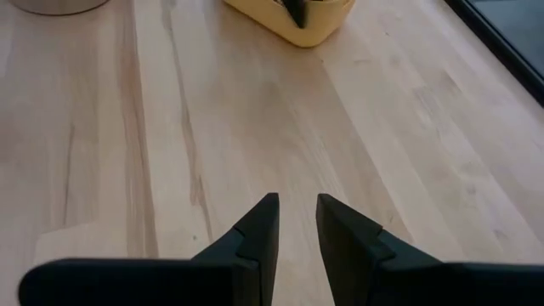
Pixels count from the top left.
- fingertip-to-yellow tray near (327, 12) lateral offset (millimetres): right 57
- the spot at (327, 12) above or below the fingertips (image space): above
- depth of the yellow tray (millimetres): 342
